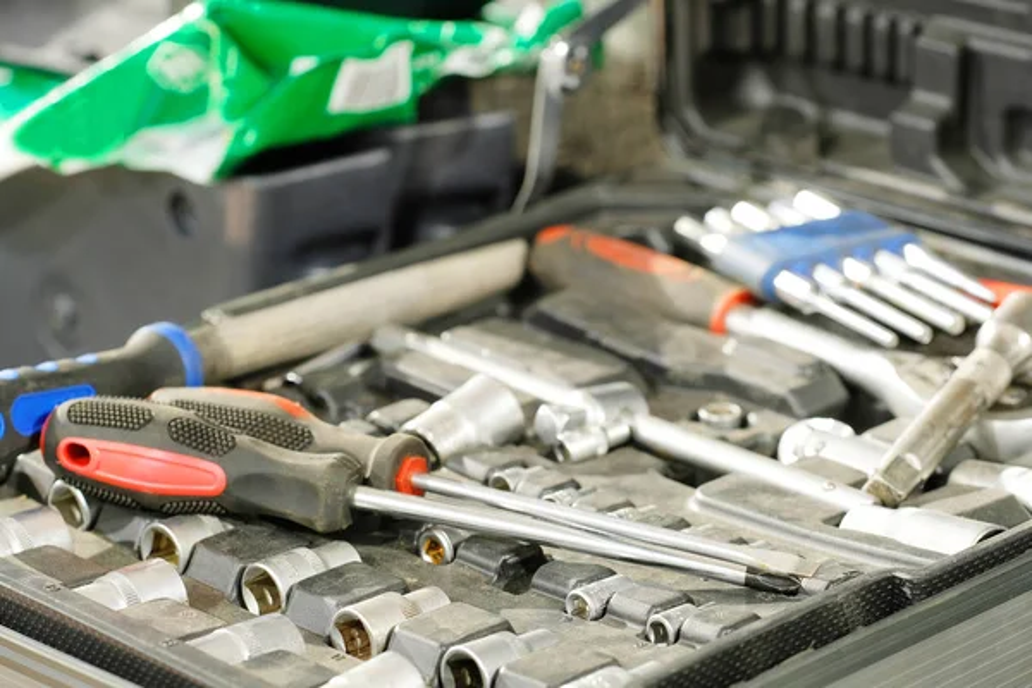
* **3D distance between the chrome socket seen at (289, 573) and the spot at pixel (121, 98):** 0.275 m
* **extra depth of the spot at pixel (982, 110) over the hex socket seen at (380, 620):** 0.277 m
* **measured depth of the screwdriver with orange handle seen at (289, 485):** 0.898 m
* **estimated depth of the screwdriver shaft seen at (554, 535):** 0.875 m
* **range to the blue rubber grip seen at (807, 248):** 1.082 m
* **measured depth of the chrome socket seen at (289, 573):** 0.881 m
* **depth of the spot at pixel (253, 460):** 0.903 m
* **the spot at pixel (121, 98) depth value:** 1.095 m
